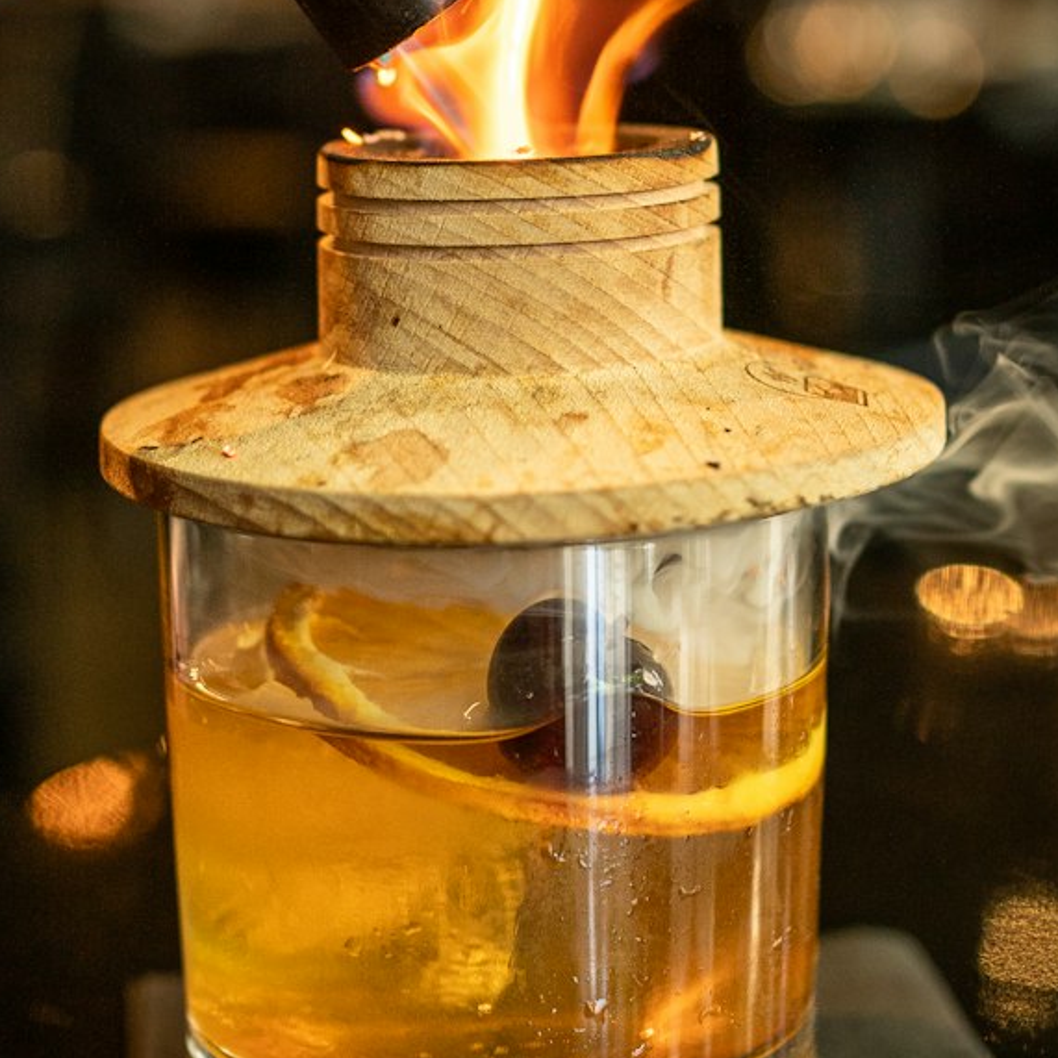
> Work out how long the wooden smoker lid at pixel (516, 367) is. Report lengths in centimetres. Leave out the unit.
10.0
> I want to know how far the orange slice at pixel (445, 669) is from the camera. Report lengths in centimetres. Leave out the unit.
45.2
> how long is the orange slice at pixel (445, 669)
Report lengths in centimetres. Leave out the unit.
6.5
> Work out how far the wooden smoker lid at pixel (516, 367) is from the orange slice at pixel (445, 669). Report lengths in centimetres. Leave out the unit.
3.9
